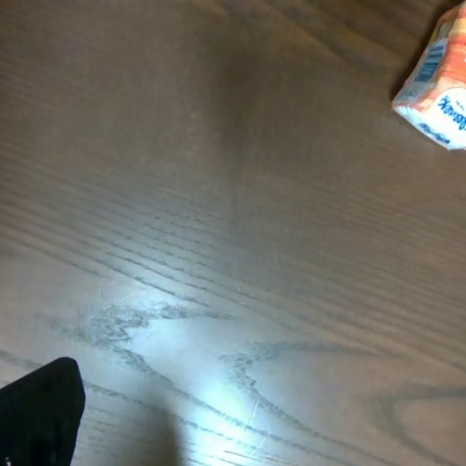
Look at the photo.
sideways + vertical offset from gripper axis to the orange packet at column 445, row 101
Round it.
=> 10 centimeters right, then 3 centimeters up
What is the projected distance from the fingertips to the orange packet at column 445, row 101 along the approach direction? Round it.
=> 18 centimeters
